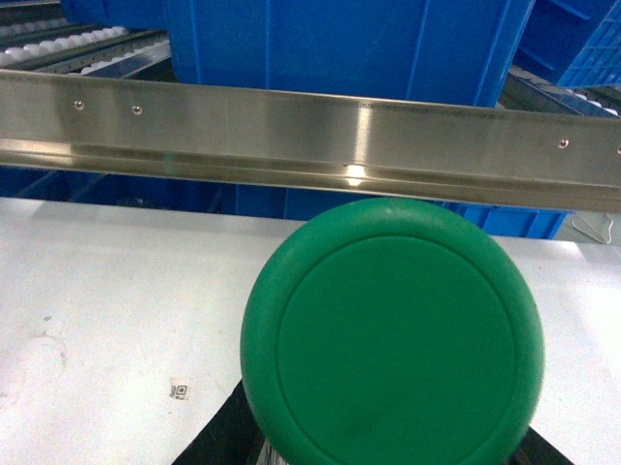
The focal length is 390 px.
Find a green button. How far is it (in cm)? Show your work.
Pixel: (393, 334)
Endpoints: (242, 331), (541, 331)
Size in the image = 541 − 242 = 299 px
Real size ≈ 5.1 cm
Depth = focal length × real size / size in the image = 390 × 5.1 / 299 = 6.7 cm
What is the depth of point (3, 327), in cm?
36.0
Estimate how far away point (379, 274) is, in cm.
6.3
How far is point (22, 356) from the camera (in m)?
0.342
